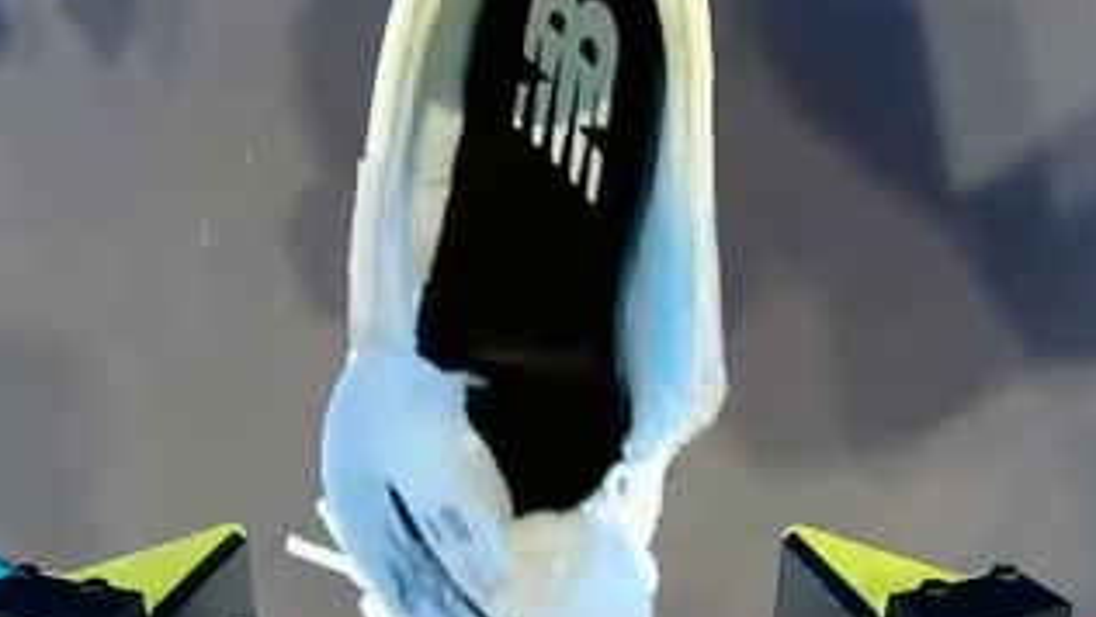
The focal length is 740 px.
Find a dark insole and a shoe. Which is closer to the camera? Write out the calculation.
Dark insole: pixel (567, 46), depth ≈ 19.4 cm
Shoe: pixel (535, 306), depth ≈ 21.7 cm
Depths: 19.4 < 21.7
Answer: dark insole
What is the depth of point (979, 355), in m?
0.248
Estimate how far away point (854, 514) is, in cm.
26.6
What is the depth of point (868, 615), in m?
0.074
